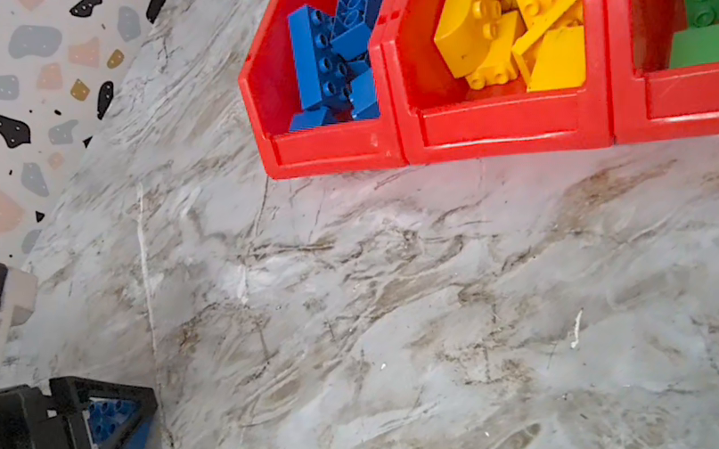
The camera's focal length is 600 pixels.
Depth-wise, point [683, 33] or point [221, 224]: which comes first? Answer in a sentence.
Between point [683, 33] and point [221, 224], the one that comes first in depth is point [683, 33].
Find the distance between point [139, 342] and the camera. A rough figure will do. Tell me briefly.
The camera is separated from point [139, 342] by 484 millimeters.
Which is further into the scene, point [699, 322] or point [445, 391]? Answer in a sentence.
Out of point [699, 322] and point [445, 391], the one further from the camera is point [445, 391].
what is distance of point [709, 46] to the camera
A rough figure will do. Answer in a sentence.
In this image, the depth of point [709, 46] is roughly 295 millimeters.
